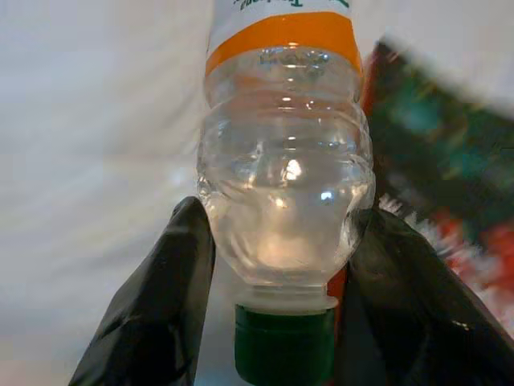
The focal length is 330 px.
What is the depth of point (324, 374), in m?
0.08
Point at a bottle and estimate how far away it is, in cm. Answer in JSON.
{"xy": [286, 177], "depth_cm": 8.5}
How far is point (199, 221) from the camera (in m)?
0.09
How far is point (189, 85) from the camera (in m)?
0.15
